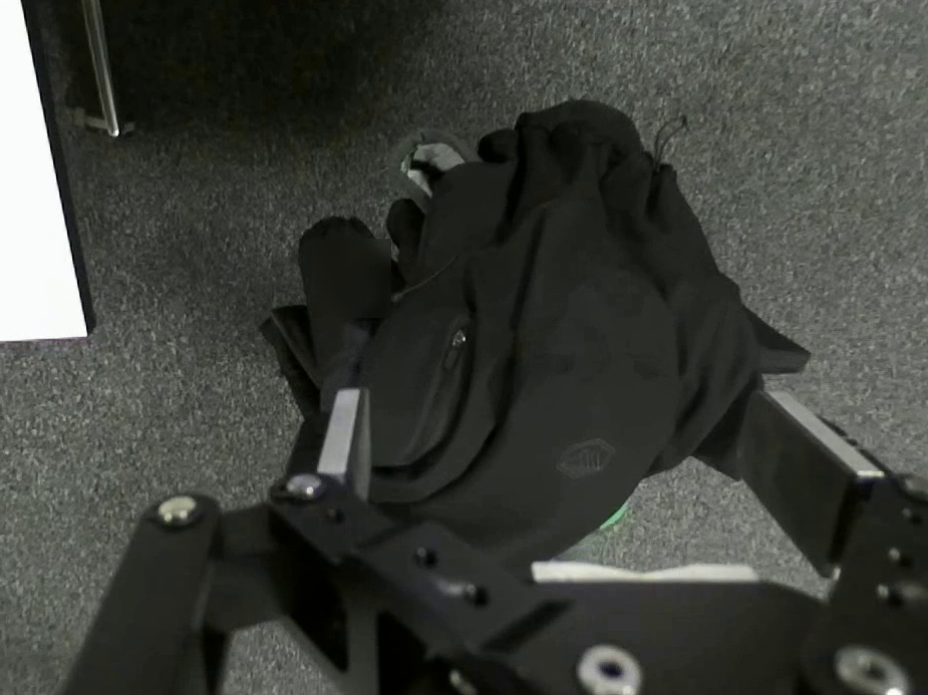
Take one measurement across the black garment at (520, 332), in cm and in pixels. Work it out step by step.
True size: about 32.7 cm
Endpoints: (430, 208), (633, 487)
Size in the image = sqrt((633 - 430)^2 + (487 - 208)^2) = 345 px
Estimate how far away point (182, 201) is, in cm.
124.9
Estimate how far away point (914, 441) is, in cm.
178.6
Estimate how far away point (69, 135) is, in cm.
117.6
